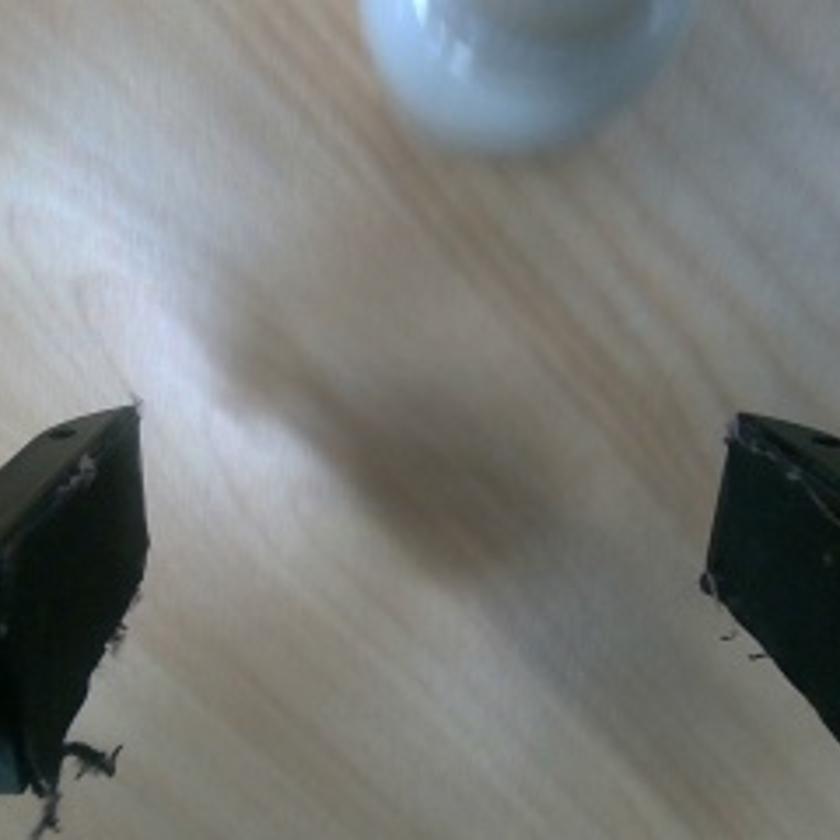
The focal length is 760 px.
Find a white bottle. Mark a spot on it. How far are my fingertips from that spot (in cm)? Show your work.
Where the fingertips would meet: pixel (412, 463), depth ≈ 11.2 cm
White bottle: pixel (505, 71), depth ≈ 11.3 cm
Ahead = object depth - fingertip depth = 11.3 - 11.2 = 0.1 cm
Right of the fingertips ≈ 1.4 cm
Down from the fingertips ≈ -5.8 cm
Distance = √(ahead² + right² + down²) = √(0.1² + 1.4² + (-5.8)²) = 6.0 cm
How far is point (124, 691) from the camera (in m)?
0.15
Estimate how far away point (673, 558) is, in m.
0.14
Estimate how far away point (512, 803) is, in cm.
15.3
